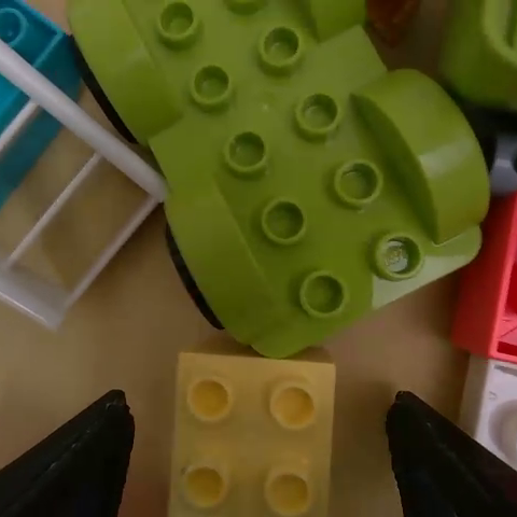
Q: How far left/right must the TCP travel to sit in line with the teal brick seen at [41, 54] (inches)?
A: Left 2.0in.
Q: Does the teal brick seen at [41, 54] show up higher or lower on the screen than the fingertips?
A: Higher.
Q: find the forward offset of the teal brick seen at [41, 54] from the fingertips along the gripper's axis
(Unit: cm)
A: 3.9cm.
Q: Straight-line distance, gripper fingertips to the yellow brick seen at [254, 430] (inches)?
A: 0.3in.
